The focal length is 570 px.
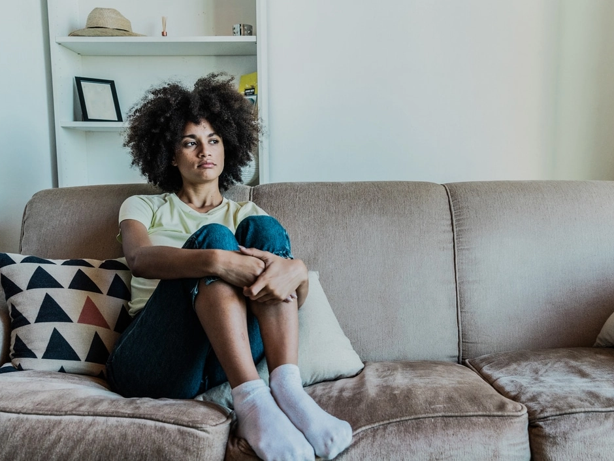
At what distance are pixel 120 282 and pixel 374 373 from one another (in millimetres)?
667

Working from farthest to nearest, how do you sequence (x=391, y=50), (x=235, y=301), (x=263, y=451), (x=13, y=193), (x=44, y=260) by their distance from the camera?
(x=391, y=50) → (x=13, y=193) → (x=44, y=260) → (x=235, y=301) → (x=263, y=451)

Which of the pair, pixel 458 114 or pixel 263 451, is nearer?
pixel 263 451

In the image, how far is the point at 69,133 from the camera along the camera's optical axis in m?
2.33

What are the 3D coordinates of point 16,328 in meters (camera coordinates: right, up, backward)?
(-0.68, -0.23, -1.34)

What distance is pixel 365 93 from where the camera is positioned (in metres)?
2.45

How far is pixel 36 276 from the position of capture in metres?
1.38

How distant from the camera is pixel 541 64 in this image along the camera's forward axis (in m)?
2.45

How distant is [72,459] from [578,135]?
2346 millimetres

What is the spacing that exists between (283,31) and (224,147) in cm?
94

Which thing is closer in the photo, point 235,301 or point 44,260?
point 235,301

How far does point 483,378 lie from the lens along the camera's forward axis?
4.40 ft

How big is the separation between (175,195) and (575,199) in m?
1.14

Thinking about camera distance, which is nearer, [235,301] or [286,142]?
[235,301]

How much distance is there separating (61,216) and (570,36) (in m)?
2.15

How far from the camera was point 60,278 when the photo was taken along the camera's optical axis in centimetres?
140

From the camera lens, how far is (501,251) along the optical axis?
158 cm

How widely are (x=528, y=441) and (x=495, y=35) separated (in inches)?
73.5

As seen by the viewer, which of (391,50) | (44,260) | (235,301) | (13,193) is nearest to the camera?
(235,301)

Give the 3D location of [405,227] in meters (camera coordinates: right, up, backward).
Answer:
(0.27, 0.01, -1.59)

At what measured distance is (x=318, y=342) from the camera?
1.31 meters

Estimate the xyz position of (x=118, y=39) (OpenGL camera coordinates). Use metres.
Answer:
(-0.72, 0.73, -2.21)

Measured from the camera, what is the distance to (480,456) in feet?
3.34
